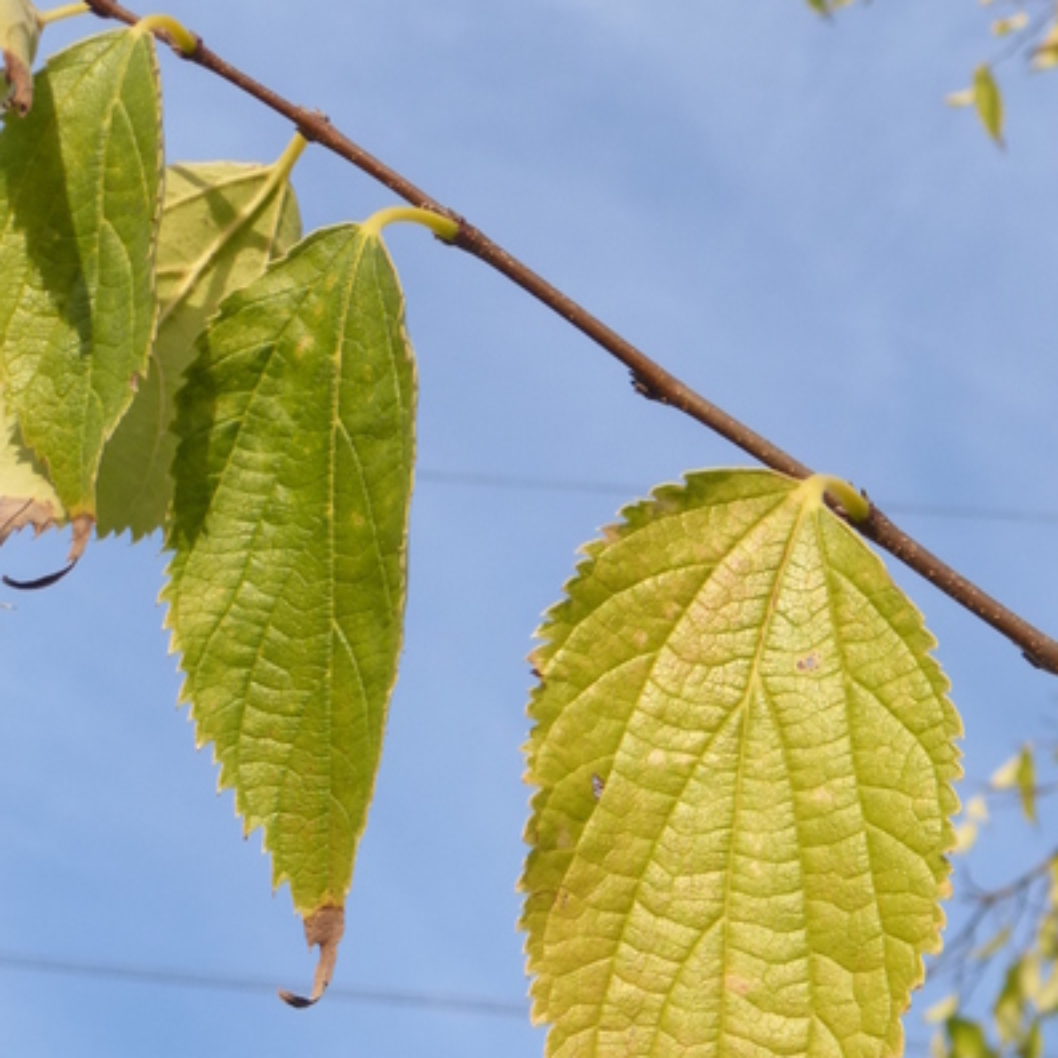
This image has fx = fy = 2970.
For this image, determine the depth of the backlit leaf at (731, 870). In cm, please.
approximately 26 cm
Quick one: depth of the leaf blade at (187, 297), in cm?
approximately 30 cm
